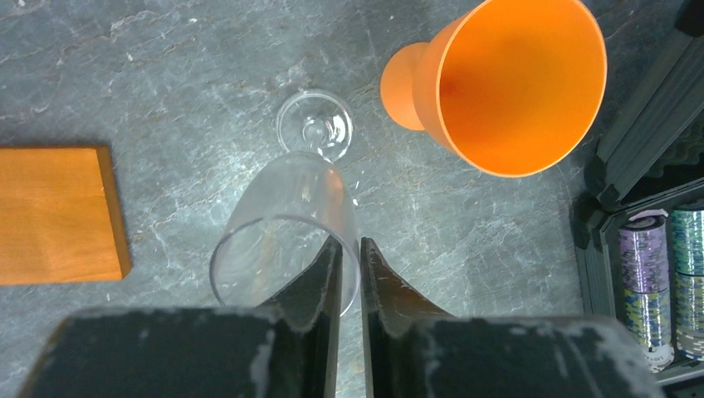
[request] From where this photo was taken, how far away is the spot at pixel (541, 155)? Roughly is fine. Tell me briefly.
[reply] Roughly 18 centimeters.
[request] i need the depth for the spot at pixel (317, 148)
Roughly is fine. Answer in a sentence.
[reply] The spot at pixel (317, 148) sits about 32 centimeters away.
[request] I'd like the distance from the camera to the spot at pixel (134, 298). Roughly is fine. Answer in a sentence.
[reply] I'd say 35 centimeters.
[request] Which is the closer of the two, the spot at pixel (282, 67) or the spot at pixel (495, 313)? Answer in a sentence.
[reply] The spot at pixel (282, 67) is nearer the lens.
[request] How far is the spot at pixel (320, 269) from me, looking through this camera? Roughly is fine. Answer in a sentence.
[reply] That's 11 centimeters.
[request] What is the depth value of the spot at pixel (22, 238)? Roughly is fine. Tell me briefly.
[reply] 30 centimeters, roughly.
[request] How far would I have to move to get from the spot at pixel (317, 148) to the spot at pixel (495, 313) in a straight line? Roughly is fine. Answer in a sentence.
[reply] It comes to 27 centimeters.
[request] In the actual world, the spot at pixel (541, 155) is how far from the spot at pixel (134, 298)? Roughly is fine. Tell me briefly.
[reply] Around 37 centimeters, point to point.
